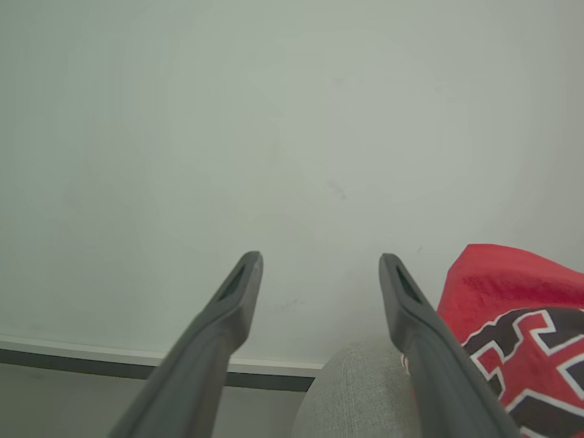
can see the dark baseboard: yes
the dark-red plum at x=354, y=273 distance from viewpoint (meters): no dark-red plum visible
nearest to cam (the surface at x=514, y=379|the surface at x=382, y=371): surface at x=514, y=379
